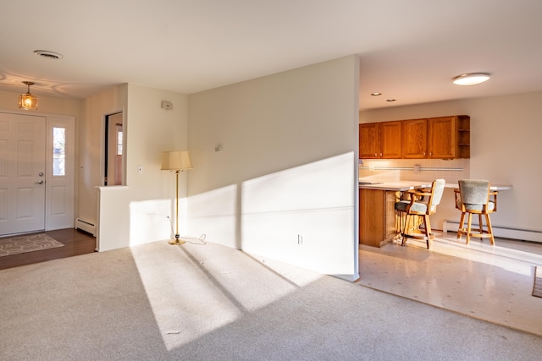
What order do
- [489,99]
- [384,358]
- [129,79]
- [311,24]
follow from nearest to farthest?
[384,358], [311,24], [129,79], [489,99]

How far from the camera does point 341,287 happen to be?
329 centimetres

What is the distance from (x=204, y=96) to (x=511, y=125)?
5100 millimetres

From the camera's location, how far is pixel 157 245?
4902 mm

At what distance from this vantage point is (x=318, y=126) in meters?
3.71

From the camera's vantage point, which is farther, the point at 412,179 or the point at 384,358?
the point at 412,179

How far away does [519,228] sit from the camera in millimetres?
5367

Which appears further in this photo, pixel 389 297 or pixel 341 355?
pixel 389 297

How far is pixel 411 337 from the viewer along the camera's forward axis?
7.70 feet

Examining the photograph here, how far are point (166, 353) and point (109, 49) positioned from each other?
2941 mm

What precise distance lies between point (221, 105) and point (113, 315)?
3.24m

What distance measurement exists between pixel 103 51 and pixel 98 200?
2.12 m

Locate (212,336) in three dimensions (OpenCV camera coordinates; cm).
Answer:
(-42, 114, 236)

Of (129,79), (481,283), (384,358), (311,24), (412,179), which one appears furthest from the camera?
(412,179)

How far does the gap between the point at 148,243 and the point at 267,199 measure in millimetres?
2119

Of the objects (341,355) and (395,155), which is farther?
(395,155)

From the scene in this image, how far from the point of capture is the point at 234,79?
4500 mm

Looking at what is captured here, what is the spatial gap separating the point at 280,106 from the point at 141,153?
7.67 feet

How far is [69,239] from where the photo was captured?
5188 mm

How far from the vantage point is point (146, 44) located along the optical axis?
10.4 feet

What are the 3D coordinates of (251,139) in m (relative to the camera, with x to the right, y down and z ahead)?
(-0.26, -0.58, 4.47)

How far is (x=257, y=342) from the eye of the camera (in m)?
2.27

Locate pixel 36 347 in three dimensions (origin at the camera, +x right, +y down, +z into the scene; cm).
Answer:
(-159, 114, 218)
